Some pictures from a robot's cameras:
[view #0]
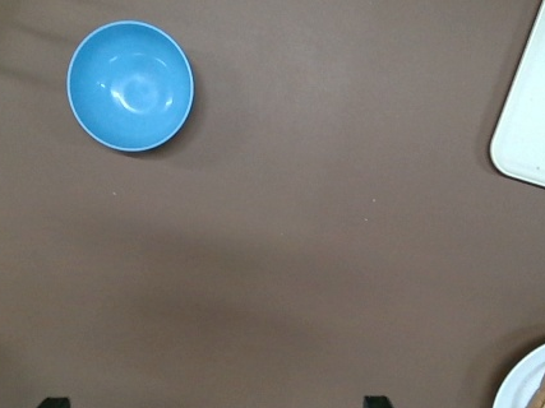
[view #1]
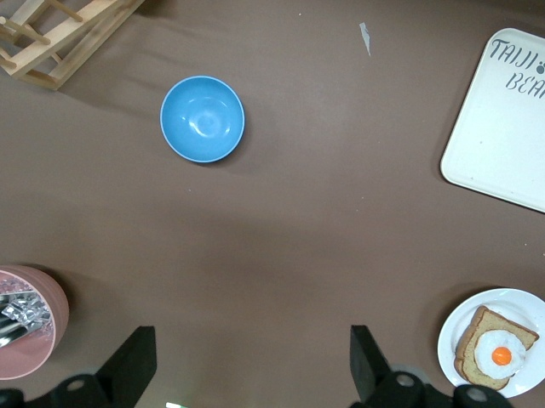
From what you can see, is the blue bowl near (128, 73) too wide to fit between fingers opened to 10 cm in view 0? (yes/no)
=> yes
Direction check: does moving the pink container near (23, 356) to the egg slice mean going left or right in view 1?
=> right
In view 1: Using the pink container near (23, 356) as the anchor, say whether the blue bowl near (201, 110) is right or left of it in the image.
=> right
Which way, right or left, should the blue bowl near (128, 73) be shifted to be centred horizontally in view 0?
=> right
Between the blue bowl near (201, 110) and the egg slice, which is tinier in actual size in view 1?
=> the egg slice
